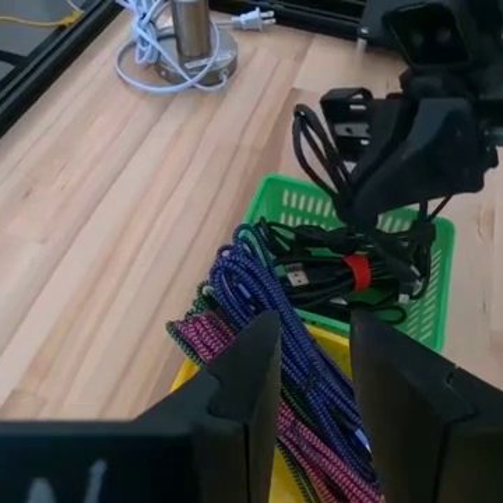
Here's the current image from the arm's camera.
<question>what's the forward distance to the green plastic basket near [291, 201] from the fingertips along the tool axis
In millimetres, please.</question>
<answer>266</answer>
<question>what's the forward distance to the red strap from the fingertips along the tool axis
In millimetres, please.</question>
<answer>215</answer>
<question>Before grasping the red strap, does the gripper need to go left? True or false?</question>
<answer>false</answer>
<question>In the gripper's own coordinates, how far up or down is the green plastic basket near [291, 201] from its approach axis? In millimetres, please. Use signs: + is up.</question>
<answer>-30</answer>
